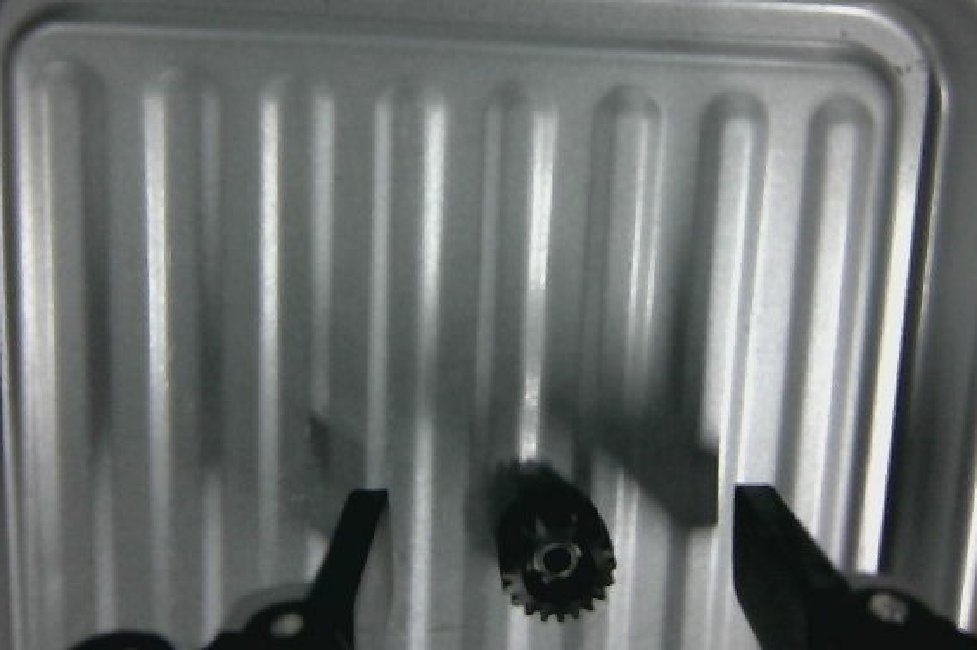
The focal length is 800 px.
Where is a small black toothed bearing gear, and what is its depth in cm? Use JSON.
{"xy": [555, 550], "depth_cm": 14.8}
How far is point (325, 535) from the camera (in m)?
0.15
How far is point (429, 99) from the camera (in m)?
0.15
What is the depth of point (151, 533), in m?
0.15
